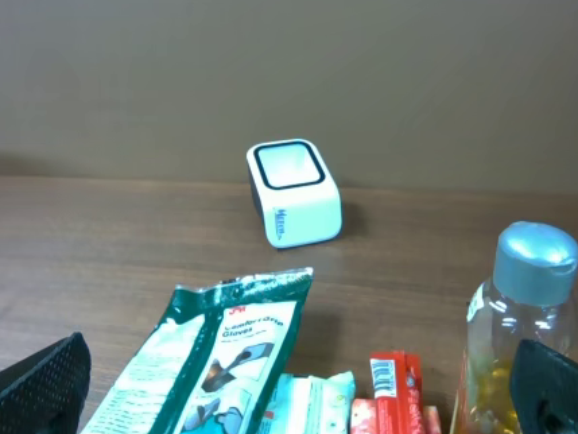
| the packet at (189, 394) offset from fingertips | left: 0.075 m / down: 0.169 m / forward: 0.139 m |
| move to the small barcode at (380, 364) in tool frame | right: 0.053 m / down: 0.149 m / forward: 0.147 m |
